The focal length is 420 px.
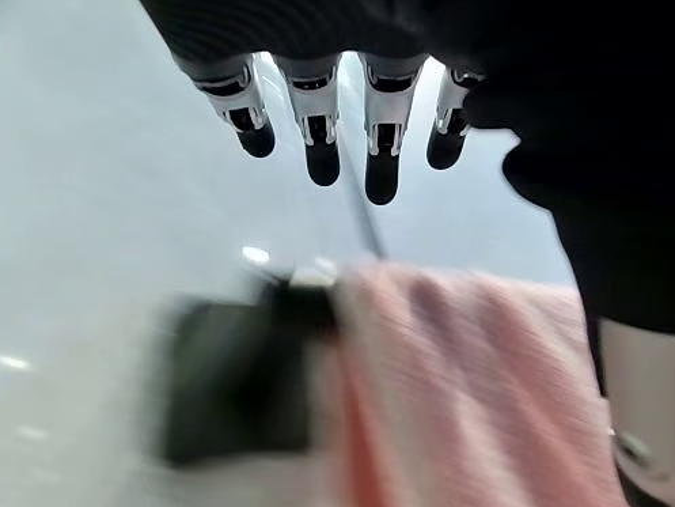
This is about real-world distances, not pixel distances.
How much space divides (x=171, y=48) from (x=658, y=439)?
0.397 feet

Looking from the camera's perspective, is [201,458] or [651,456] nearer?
[651,456]

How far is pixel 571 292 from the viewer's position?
0.609ft

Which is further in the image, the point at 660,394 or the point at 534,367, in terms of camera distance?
the point at 534,367

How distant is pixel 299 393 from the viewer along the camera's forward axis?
0.179 metres

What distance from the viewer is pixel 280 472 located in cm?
15.0

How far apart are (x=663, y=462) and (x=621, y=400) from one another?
12 millimetres

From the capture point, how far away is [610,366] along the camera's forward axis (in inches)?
2.47

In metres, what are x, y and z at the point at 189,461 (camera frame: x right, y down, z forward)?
(-0.049, 0.069, 0.146)

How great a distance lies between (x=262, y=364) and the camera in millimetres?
168

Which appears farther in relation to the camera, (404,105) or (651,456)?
(404,105)

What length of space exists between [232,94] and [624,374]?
131mm

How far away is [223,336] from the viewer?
16.8 centimetres

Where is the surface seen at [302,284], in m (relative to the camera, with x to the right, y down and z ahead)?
(-0.016, 0.015, 0.203)

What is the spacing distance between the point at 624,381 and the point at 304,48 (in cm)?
8.5

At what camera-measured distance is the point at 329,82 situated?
0.145 m

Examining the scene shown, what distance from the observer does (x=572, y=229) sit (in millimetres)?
62

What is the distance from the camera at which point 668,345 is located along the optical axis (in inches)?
2.16

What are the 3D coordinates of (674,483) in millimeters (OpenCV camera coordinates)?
(53, 36, 64)

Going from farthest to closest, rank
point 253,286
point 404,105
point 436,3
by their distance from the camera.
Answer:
point 253,286 > point 404,105 > point 436,3

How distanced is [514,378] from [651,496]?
101mm

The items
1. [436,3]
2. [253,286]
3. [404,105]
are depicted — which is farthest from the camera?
[253,286]

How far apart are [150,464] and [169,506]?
15 mm
